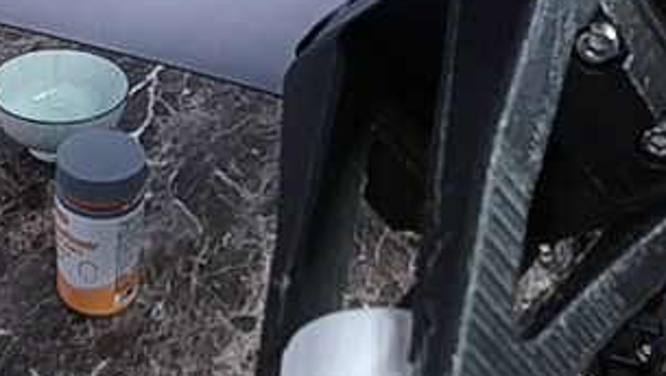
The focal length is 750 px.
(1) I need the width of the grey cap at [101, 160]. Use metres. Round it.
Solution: Maybe 0.05 m.
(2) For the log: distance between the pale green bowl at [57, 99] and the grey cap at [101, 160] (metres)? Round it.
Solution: Close to 0.21 m.
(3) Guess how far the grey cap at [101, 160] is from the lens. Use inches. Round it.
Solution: It's about 16 in away.
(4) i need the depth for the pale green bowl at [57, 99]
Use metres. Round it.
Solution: Looks like 0.57 m.
